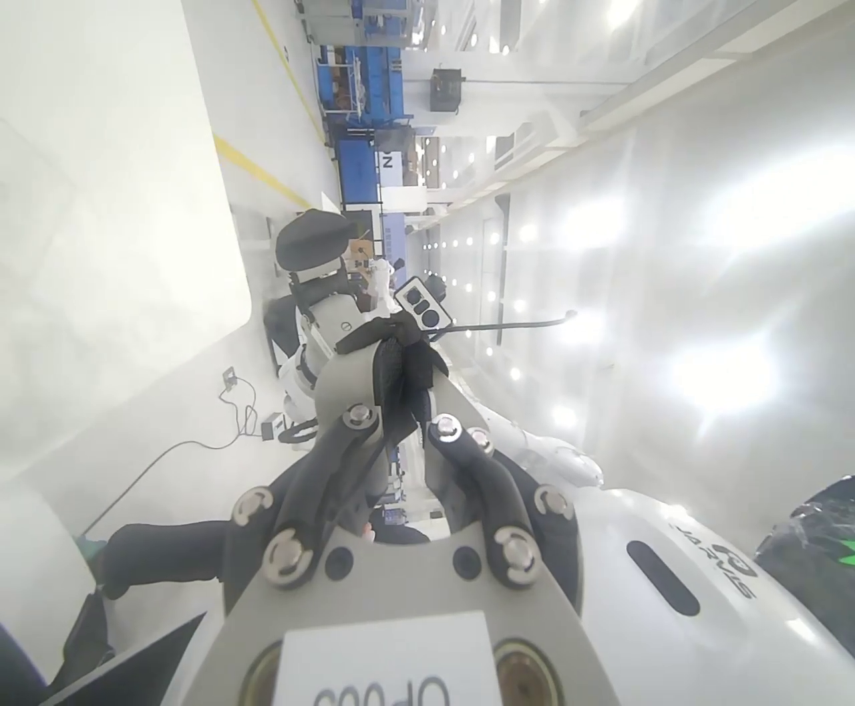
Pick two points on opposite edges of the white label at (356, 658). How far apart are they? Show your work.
Actual size ≈ 3.3 cm
Opposite edges: (281, 658), (492, 658)
Size in the image = 492 - 281 = 211 px
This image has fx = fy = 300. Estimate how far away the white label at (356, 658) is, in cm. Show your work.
Depth = focal length × actual size / size in the image = 300 × 3.3 / 211 = 4.7 cm
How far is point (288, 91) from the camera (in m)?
3.163
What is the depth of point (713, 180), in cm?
345.2
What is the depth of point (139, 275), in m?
0.335
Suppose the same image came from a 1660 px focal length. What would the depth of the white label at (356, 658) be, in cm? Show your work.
Depth = focal length × actual size / size in the image = 1660 × 3.3 / 211 = 26.0 cm
